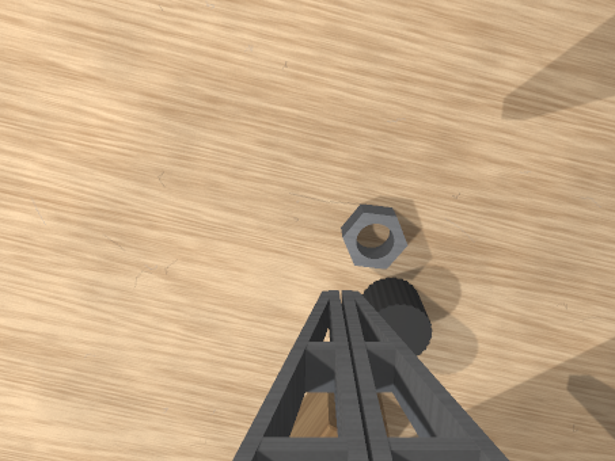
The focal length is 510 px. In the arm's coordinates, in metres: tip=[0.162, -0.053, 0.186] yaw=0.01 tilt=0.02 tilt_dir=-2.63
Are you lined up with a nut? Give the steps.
Nut: at (378, 252)
Going straight down, the gripper lands at: (327, 190)
Gap right in the image ≈ 0.024 m
Gap up in the image ≈ -0.028 m
Image right, in the arm's axes = (cos(yaw), sin(yaw)) = (cos(0.01), sin(0.01)) = (1.000, 0.010)
Image up, in the arm's axes = (-sin(yaw), cos(yaw)) = (-0.010, 1.000)
Move = gap right * image right + gap up * image up = 0.024 * (1.000, 0.010) + (-0.028) * (-0.010, 1.000) = (0.024, -0.028) m
Target = tip + move = (0.162, -0.053) + (0.024, -0.028) = (0.186, -0.081) m
Distance to move = sqrt(0.024^2 + (-0.028)^2) = 0.037 m
Lined up (within 0.02 m)? 0.037 >= 0.02, so no
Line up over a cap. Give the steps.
Cap: at (401, 311)
Going straight down, the gripper lands at: (327, 190)
Gap right in the image ≈ 0.033 m
Gap up in the image ≈ -0.047 m
Image right, in the arm's axes = (cos(yaw), sin(yaw)) = (cos(0.01), sin(0.01)) = (1.000, 0.010)
Image up, in the arm's axes = (-sin(yaw), cos(yaw)) = (-0.010, 1.000)
Move = gap right * image right + gap up * image up = 0.033 * (1.000, 0.010) + (-0.047) * (-0.010, 1.000) = (0.033, -0.047) m
Target = tip + move = (0.162, -0.053) + (0.033, -0.047) = (0.195, -0.100) m
Distance to move = sqrt(0.033^2 + (-0.047)^2) = 0.057 m
Lined up before the move (within 0.02 m)? 0.057 >= 0.02, so no
